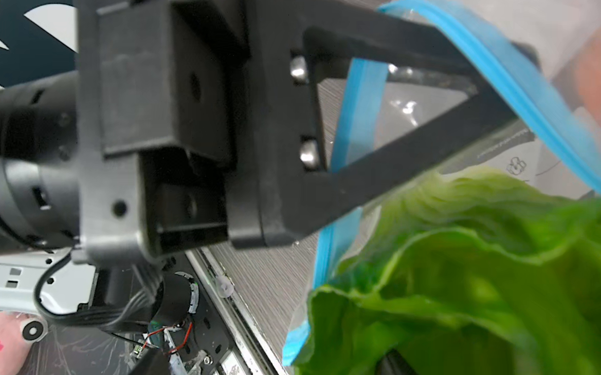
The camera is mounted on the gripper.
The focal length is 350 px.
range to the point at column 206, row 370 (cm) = 42
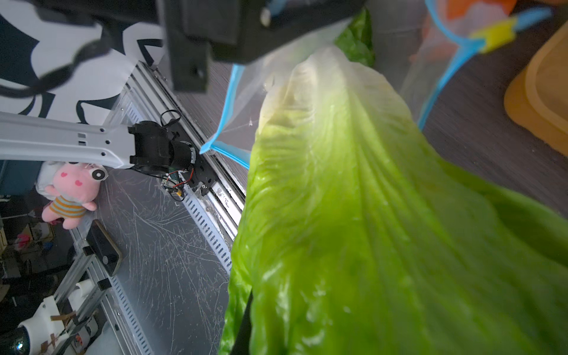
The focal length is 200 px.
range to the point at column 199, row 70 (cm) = 7
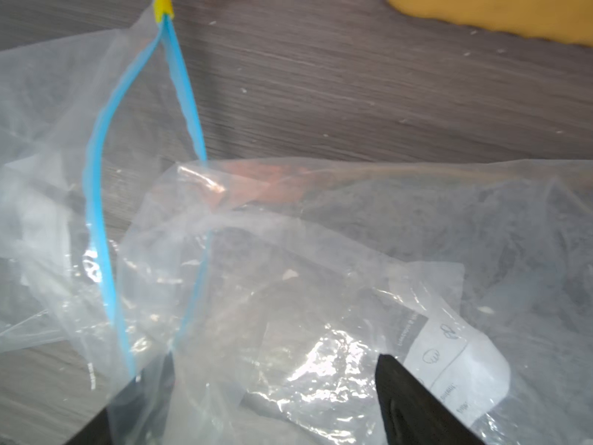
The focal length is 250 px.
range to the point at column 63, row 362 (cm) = 19
